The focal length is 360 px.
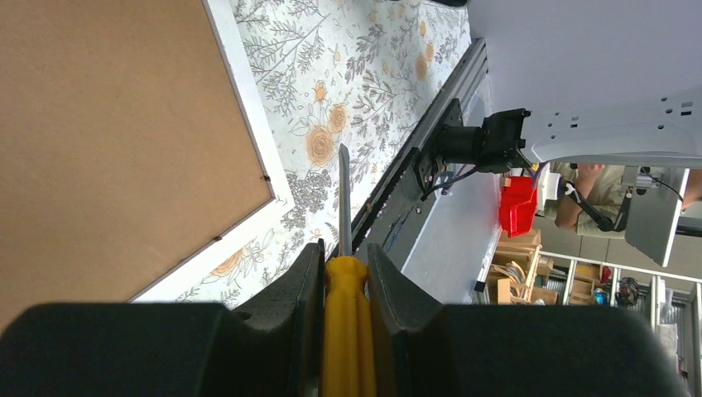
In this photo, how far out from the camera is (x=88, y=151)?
0.617 feet

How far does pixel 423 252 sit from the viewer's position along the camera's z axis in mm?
615

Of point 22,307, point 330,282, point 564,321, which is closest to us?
point 564,321

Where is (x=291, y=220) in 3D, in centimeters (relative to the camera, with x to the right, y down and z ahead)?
(-6.0, 1.8, 34.9)

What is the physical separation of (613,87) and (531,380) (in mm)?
897

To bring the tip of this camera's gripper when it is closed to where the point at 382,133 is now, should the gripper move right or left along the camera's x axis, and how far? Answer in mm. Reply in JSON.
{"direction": "right", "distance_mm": 40}

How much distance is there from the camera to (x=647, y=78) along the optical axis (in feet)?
2.227

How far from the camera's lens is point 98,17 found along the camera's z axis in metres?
0.185

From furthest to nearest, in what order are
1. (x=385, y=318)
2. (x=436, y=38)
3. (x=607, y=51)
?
(x=607, y=51)
(x=436, y=38)
(x=385, y=318)

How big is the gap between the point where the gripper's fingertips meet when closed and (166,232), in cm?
14.1

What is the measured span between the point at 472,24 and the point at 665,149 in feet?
1.609

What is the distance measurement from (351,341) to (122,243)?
17.3 centimetres

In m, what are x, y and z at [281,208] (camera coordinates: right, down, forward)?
(-0.060, 0.005, 0.302)

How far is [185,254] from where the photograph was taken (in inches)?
9.44

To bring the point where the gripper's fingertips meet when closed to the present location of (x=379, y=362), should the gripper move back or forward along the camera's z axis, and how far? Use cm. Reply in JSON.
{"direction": "back", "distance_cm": 7.1}

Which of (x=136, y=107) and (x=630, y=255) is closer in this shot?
(x=136, y=107)

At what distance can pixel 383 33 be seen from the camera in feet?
1.454

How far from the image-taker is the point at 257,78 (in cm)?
29.7

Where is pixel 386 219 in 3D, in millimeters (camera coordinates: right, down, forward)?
(47, 24, 500)

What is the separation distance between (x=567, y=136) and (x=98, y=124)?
493 mm

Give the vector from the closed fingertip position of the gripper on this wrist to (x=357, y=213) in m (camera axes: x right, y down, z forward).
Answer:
(0.008, -0.005, 0.292)

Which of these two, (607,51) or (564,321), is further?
(607,51)

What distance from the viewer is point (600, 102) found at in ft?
2.465

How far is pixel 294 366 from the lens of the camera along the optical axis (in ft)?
0.219

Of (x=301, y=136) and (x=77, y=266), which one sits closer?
(x=77, y=266)

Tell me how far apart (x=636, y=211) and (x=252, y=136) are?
1.231 metres

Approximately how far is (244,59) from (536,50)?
695 mm
